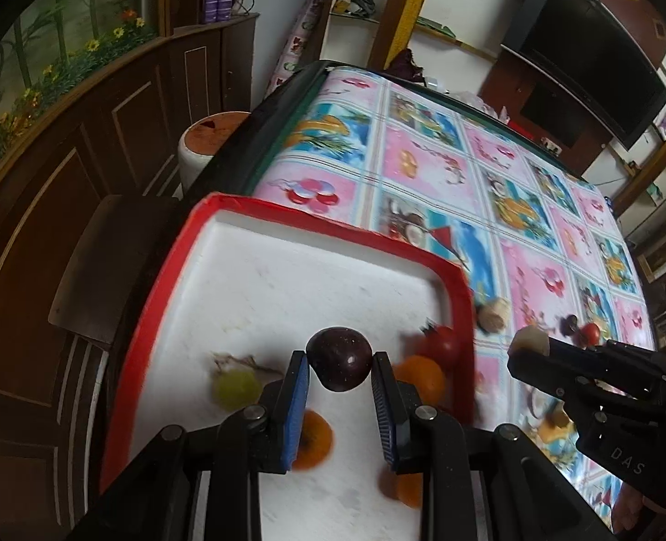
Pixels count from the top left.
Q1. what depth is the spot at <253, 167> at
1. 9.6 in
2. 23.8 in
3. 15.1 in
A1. 1

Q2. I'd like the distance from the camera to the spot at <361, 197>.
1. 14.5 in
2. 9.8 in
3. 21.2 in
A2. 2

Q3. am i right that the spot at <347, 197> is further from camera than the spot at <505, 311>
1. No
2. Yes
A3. 2

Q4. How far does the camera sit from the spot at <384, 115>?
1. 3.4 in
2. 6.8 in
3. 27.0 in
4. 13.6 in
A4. 4

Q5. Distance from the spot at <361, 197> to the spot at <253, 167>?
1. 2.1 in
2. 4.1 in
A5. 2

